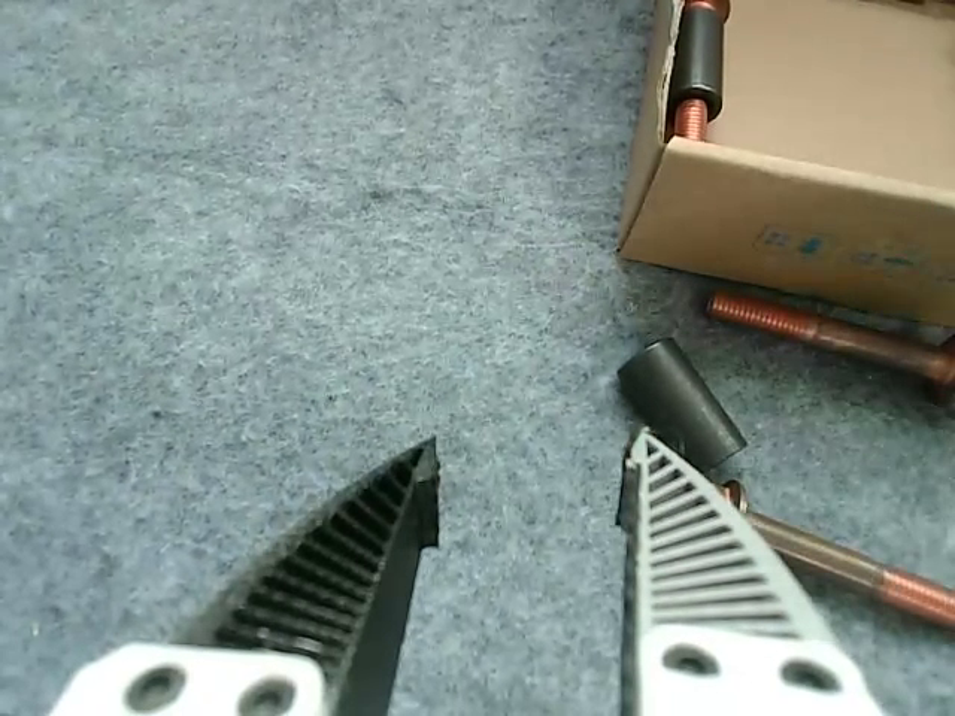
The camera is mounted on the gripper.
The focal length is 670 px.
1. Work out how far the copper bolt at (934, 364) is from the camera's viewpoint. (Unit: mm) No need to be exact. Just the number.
179
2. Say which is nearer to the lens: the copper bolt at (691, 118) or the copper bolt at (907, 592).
copper bolt at (907, 592)
